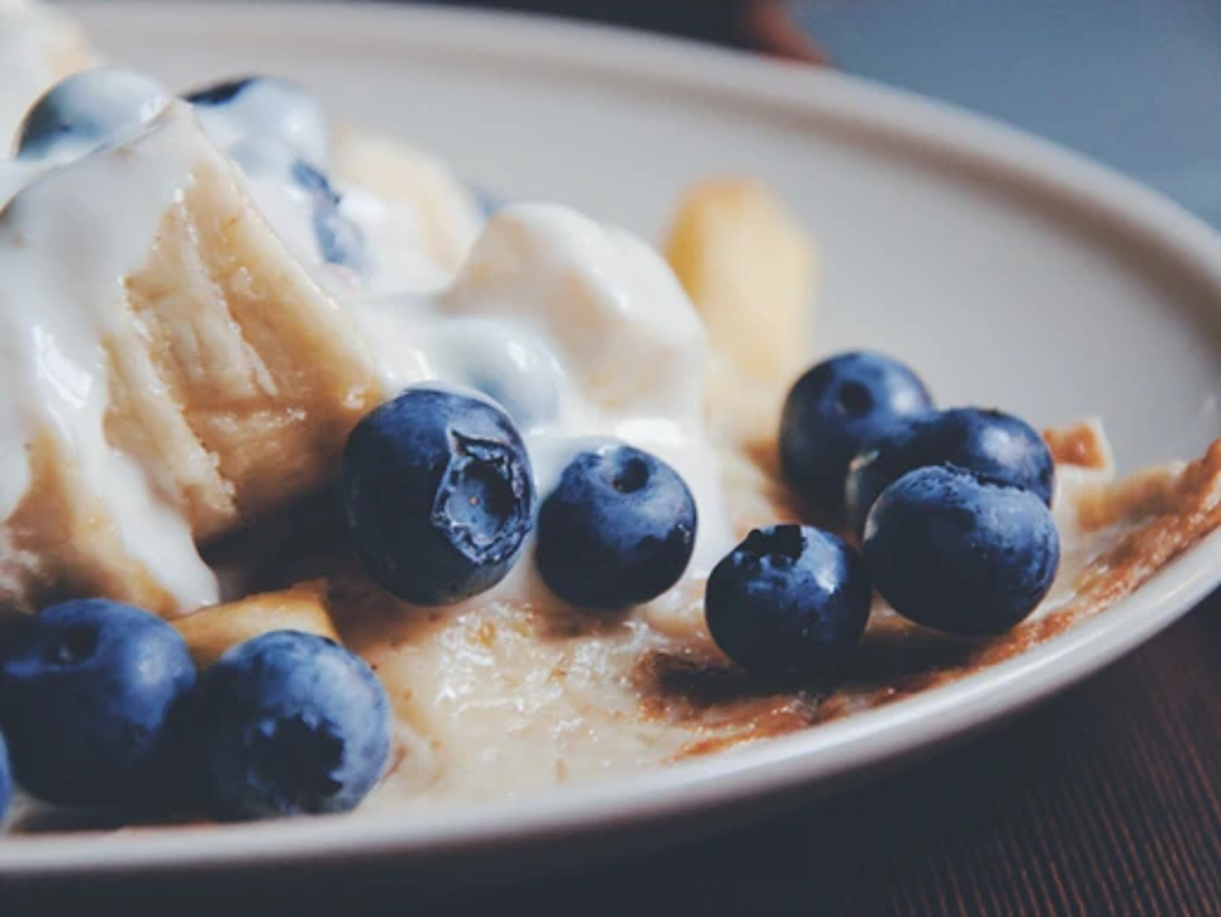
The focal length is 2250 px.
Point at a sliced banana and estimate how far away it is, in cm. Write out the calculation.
Location: (747, 274)
Endpoints: (711, 179), (789, 381)
Span in the image = √((789 - 711)² + (381 - 179)²) = 217 px
Physical span ≈ 2.2 cm
Distance = focal length × physical span / span in the image = 2250 × 2.2 / 217 = 22.8 cm
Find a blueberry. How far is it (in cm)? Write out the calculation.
Location: (438, 495)
Endpoints: (431, 386), (445, 604)
Span in the image = √((445 - 431)² + (604 - 386)²) = 218 px
Physical span ≈ 1.5 cm
Distance = focal length × physical span / span in the image = 2250 × 1.5 / 218 = 15.5 cm
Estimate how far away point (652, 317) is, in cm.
17.7
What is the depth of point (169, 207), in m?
0.15
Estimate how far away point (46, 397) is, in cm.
15.0
